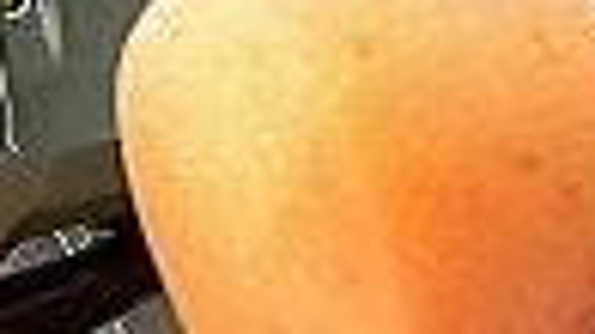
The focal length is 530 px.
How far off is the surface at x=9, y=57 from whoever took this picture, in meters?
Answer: Looks like 0.587 meters.
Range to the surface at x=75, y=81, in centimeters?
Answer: Approximately 54.9 centimeters.
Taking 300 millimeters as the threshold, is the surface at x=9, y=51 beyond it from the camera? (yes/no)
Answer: yes
